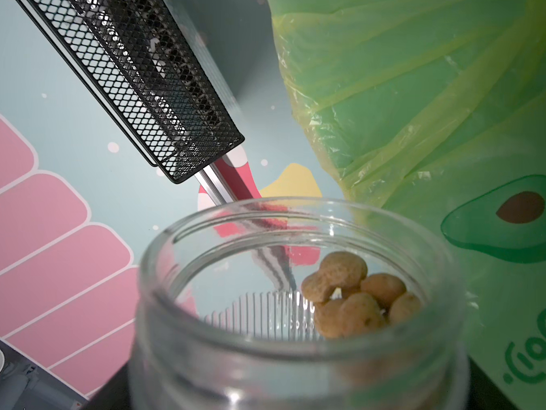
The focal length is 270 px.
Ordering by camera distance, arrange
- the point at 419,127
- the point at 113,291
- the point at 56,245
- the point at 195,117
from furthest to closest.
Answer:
the point at 113,291
the point at 56,245
the point at 195,117
the point at 419,127

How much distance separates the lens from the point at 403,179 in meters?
0.162

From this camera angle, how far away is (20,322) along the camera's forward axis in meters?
0.565

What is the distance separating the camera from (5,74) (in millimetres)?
386

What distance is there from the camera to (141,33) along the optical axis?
9.08 inches

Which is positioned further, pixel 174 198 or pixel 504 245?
pixel 174 198

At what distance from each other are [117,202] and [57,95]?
170mm

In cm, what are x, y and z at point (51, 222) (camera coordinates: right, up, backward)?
(-36.8, -2.5, -48.7)

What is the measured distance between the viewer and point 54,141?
0.431 m

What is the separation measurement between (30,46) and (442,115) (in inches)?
19.58

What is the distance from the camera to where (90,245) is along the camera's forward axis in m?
0.515

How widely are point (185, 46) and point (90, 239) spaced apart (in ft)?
1.339

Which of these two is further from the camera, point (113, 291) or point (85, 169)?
point (113, 291)

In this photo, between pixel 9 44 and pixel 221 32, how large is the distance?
27.2cm

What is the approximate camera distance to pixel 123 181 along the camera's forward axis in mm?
471

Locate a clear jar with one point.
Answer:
(297, 356)

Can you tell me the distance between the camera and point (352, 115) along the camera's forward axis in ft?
0.578

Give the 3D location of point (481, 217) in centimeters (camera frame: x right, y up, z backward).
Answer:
(10.9, -0.6, -13.4)
